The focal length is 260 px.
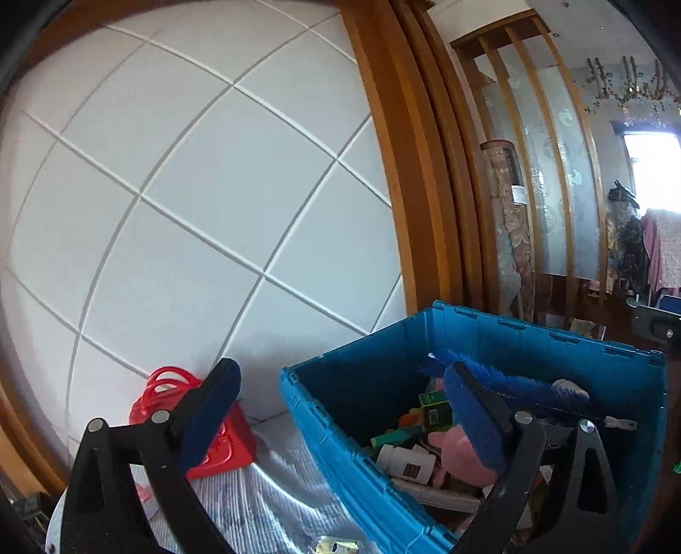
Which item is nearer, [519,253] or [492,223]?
[492,223]

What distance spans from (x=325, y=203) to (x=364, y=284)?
11.22 inches

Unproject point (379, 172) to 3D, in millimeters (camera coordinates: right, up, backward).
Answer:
(134, 395, -827)

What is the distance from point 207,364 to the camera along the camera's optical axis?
0.642 meters

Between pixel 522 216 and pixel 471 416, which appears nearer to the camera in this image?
pixel 471 416

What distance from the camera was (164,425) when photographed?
0.212ft

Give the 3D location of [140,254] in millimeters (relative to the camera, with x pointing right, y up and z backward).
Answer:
(-512, 87, -526)

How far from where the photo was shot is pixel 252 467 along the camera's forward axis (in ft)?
1.724

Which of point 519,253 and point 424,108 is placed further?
point 519,253

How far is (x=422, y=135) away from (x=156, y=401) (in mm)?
1070

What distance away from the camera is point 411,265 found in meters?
0.796

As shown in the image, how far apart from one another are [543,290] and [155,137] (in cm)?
188.5

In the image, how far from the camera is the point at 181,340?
1.976 feet

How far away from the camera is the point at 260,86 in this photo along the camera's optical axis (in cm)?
59.4

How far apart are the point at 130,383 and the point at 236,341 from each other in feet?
1.188

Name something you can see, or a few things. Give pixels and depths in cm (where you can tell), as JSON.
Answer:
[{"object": "white bottle", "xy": [404, 458], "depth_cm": 28.8}, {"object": "brush", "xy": [531, 389]}, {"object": "red plastic basket", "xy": [221, 443], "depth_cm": 48.2}]

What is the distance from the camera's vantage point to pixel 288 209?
2.312 feet

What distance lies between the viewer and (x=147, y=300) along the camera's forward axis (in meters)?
0.547
